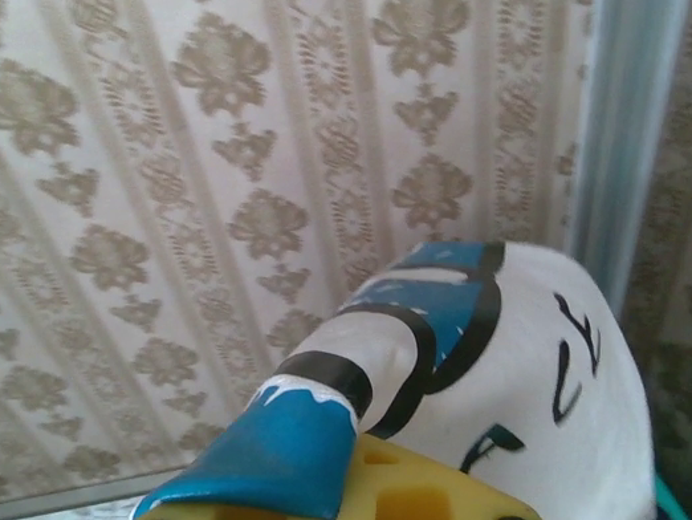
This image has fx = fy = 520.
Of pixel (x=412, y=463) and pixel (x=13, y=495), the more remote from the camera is pixel (x=13, y=495).
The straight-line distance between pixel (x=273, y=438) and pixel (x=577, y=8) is 39.6 cm.
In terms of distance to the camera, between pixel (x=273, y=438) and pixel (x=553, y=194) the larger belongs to pixel (x=553, y=194).
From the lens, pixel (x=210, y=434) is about 59.2 cm away.
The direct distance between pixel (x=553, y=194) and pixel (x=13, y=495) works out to 70.4 cm.
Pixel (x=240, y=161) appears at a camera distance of 40.1 cm.
